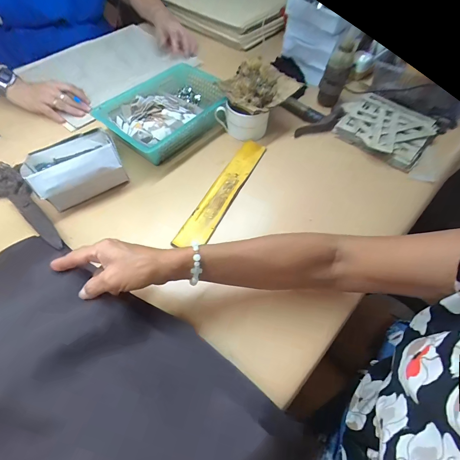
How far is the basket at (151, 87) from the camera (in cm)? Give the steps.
Edge pixels: (121, 139), (215, 76)
True span ≈ 22.6 cm
Apparent span = √((215 − 121)² + (139 − 76)²) = 113 px
Focal length ≈ 270 px
Distance from the camera = focal length × true span / apparent span = 270 × 22.6 / 113 = 54.0 cm
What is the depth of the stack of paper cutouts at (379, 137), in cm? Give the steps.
Edge pixels: (341, 104), (431, 143)
True span ≈ 20.0 cm
Apparent span = √((431 − 341)² + (143 − 104)²) = 98 px
Distance from the camera = focal length × true span / apparent span = 270 × 20.0 / 98 = 55.1 cm
